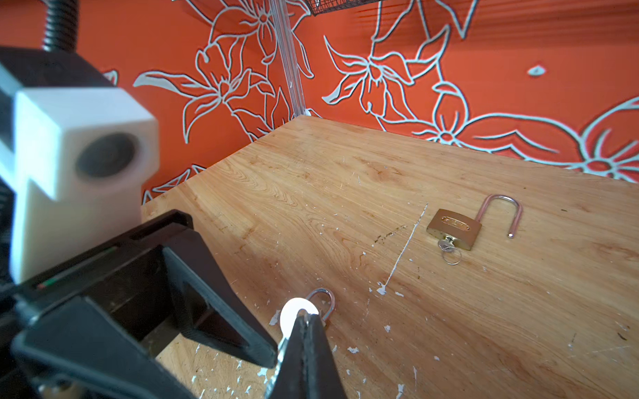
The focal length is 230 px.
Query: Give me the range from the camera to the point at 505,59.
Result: Close to 41.3 cm.
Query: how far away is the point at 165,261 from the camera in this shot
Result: Maybe 12.8 cm.
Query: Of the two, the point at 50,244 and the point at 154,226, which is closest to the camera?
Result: That's the point at 50,244.
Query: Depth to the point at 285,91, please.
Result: Close to 81.1 cm.
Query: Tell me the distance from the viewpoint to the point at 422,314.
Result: Its depth is about 27.8 cm.
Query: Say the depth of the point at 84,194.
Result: It's about 7.6 cm away.
